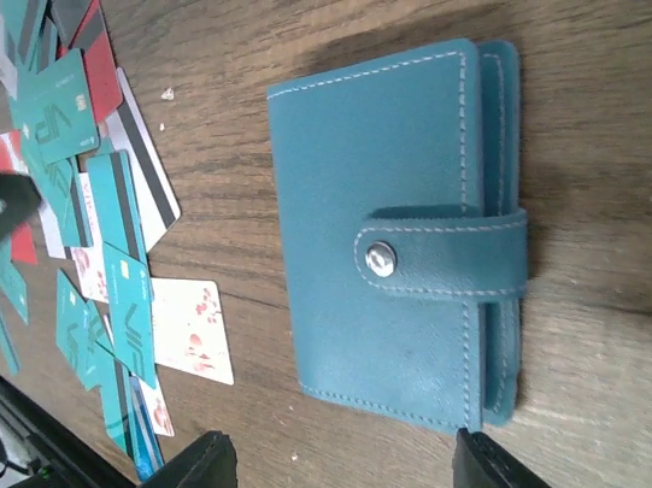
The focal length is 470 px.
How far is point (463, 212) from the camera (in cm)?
11.7
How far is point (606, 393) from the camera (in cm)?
12.1
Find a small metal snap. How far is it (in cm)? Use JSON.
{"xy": [381, 258], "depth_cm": 12.9}
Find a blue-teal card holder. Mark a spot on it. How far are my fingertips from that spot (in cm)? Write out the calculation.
Where the fingertips would meet: pixel (345, 458), depth ≈ 9.5 cm
Blue-teal card holder: pixel (403, 217), depth ≈ 12.7 cm
Ahead = object depth - fingertip depth = 12.7 - 9.5 = 3.2 cm
Right of the fingertips ≈ 1.6 cm
Down from the fingertips ≈ -5.4 cm
Distance = √(ahead² + right² + down²) = √(3.2² + 1.6² + (-5.4)²) = 6.5 cm
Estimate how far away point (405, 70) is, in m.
0.119
